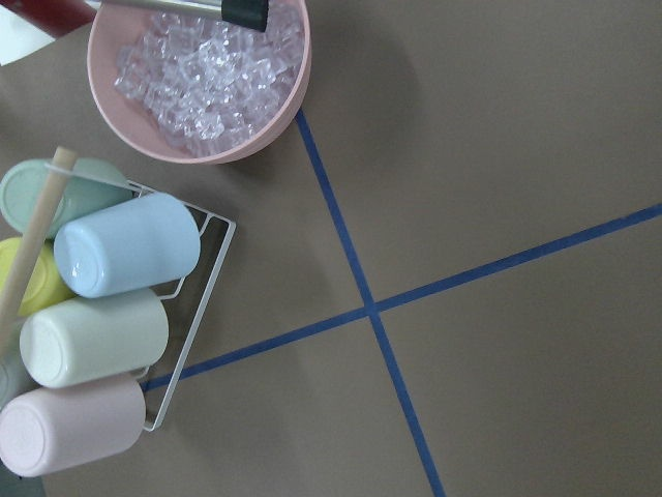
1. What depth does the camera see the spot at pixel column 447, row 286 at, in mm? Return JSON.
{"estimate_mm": 439}
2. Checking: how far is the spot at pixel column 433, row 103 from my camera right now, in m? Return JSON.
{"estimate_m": 0.450}
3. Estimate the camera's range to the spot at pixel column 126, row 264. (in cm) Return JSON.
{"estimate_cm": 34.8}
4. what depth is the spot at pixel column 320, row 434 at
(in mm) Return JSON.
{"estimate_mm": 455}
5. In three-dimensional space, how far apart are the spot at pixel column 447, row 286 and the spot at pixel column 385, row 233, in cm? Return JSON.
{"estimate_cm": 7.5}
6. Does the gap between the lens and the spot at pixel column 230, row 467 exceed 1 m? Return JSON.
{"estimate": false}
